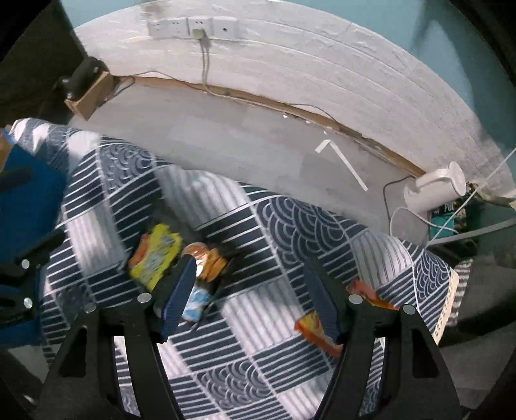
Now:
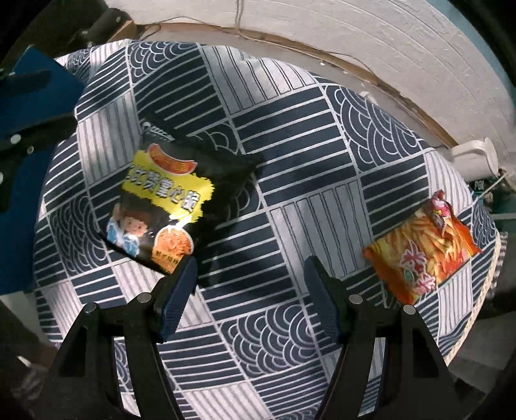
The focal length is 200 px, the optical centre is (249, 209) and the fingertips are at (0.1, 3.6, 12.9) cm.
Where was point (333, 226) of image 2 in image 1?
[268, 309]
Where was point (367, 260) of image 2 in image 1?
[297, 330]
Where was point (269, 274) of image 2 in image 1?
[226, 342]
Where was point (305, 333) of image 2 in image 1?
[258, 379]
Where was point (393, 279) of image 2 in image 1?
[321, 343]
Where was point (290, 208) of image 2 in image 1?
[233, 300]
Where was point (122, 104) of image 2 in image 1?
[101, 212]
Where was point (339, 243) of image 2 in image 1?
[275, 320]
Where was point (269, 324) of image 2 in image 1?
[231, 373]
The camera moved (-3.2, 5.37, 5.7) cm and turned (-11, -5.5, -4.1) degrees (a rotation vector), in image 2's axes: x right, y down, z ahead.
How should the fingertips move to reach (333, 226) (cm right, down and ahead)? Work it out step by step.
Match in image 1: (268, 309)
Lens distortion: too large to triangulate
Depth by eye ≈ 13.9 cm
Right of the camera ≈ 6.3 cm
Down from the camera ≈ 1.3 cm
Offset = (right, down, depth) − fingertips = (6.3, 1.3, 13.9) − (0.1, 3.6, 12.9) = (6.2, -2.3, 1.0) cm
Between the fingers? no
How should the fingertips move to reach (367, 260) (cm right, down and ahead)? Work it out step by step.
Match in image 1: (297, 330)
Lens distortion: too large to triangulate
Depth by eye ≈ 13.9 cm
Right of the camera ≈ 9.6 cm
Down from the camera ≈ 4.2 cm
Offset = (right, down, depth) − fingertips = (9.6, 4.2, 13.9) − (0.1, 3.6, 12.9) = (9.5, 0.6, 1.0) cm
Between the fingers? no
